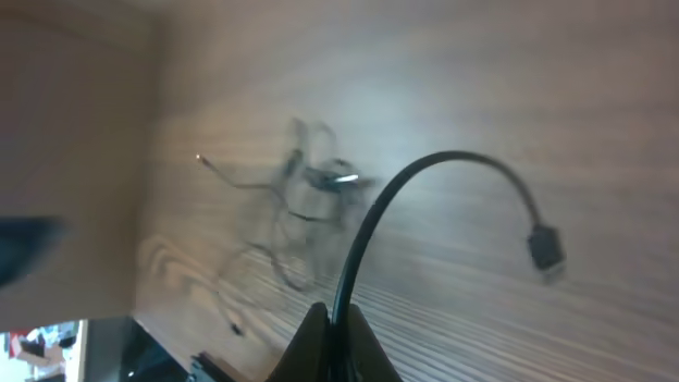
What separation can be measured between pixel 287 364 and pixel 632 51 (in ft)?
1.021

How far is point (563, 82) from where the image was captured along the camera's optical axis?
27.5 cm

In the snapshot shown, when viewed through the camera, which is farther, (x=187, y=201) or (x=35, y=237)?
(x=187, y=201)

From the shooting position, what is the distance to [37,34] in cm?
74.8

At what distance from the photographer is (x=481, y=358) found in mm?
304

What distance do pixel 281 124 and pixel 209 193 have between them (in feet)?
0.766

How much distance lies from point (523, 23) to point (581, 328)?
0.246m

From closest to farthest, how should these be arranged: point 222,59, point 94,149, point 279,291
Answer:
point 279,291
point 222,59
point 94,149

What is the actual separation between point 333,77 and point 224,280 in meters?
0.384

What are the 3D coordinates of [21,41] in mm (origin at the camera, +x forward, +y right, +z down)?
(731, -670, -314)

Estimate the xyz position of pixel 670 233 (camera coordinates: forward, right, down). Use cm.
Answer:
(22.8, 21.5, 2.8)

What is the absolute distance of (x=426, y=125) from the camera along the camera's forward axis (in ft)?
1.165

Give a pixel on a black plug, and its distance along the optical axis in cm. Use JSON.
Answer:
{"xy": [545, 248], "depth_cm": 27.6}

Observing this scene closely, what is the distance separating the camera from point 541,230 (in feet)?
0.916

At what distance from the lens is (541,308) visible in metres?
0.276

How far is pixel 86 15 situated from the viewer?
0.802 m

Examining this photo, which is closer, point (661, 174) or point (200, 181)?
point (661, 174)

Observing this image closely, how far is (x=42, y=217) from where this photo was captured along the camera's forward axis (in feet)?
2.543
